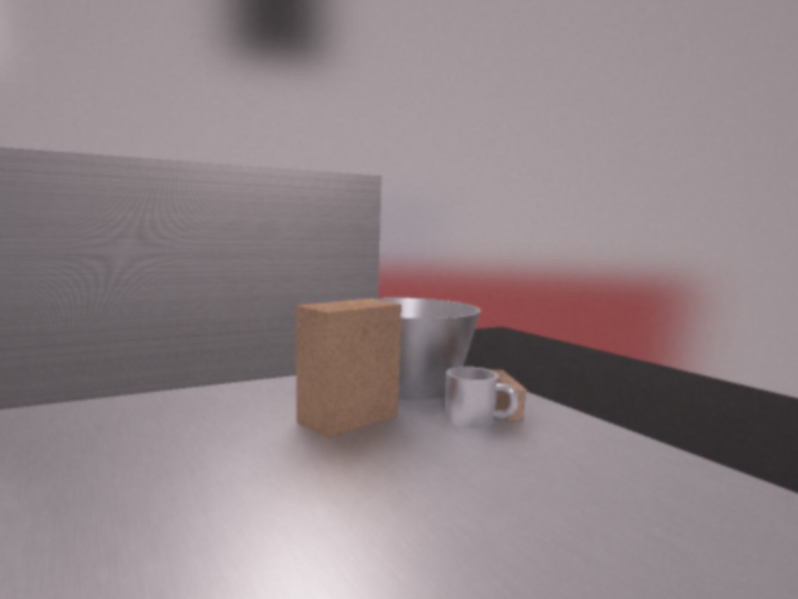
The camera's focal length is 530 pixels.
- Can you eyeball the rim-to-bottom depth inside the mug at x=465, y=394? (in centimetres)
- 6 cm.
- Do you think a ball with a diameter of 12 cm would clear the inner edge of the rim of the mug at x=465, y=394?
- No.
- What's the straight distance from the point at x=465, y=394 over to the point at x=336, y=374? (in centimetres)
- 17 cm.
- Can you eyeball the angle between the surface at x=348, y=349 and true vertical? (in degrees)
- 0 degrees.
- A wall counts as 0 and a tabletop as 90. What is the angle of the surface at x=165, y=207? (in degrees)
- 0 degrees.
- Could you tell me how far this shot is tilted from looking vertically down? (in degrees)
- 83 degrees.
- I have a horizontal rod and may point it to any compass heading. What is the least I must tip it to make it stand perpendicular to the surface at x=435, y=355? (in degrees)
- 14 degrees.
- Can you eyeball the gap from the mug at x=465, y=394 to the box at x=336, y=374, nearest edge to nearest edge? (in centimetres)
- 6 cm.
